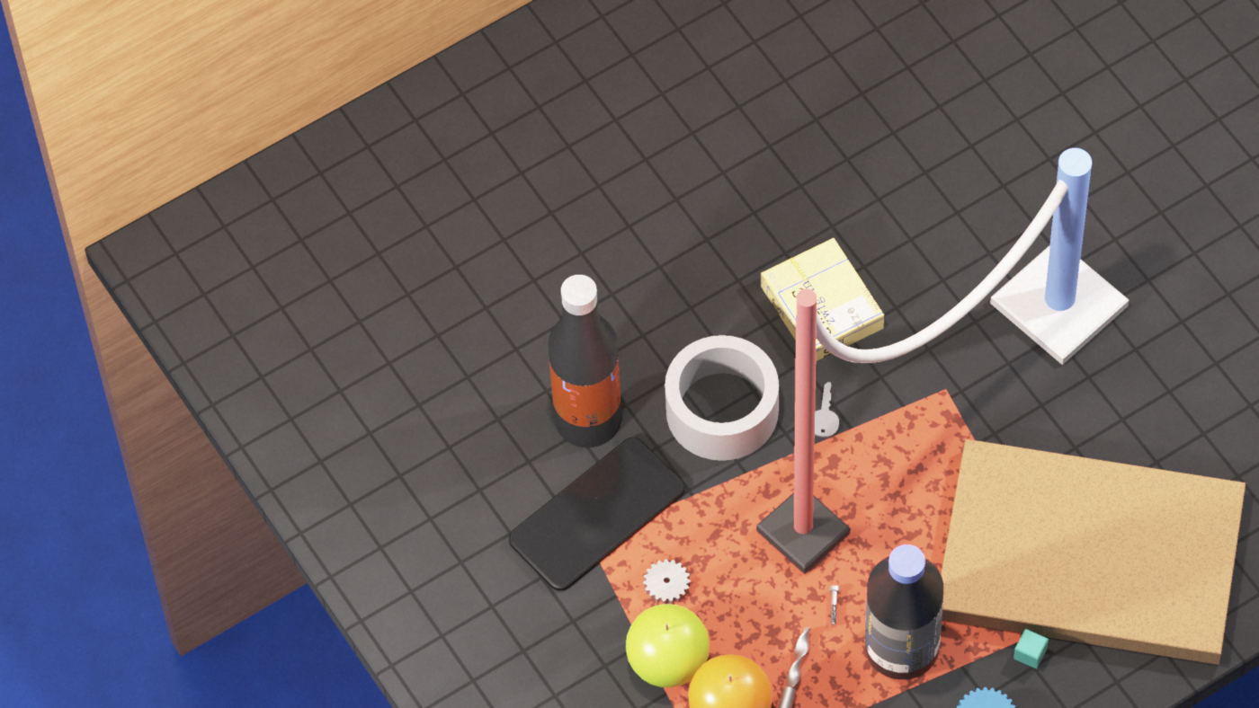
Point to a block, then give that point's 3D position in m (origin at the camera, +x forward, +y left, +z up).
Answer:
[1031, 649], at (3.970, -0.345, -0.254)

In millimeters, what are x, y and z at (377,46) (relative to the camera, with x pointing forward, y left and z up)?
(4235, 231, 282)

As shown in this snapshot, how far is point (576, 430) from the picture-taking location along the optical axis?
4075 millimetres

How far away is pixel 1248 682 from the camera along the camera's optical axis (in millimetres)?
4923

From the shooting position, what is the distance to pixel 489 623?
4020 millimetres

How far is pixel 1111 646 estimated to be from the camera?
3.99 m

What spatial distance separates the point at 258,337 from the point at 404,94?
285 millimetres

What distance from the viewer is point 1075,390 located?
4.12m

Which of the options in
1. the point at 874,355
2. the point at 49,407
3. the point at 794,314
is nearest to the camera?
the point at 874,355

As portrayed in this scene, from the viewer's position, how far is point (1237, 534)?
401.7cm

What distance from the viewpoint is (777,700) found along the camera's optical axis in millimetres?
3977

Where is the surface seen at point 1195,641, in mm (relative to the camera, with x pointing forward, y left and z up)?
(3968, -486, -248)

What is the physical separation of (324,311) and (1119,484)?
733 mm

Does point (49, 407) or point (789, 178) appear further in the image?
point (49, 407)

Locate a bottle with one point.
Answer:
(584,368)

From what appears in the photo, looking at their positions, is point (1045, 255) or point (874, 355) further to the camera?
point (1045, 255)

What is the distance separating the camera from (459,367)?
4.14 metres

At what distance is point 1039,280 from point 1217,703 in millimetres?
914

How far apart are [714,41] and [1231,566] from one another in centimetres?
71.6
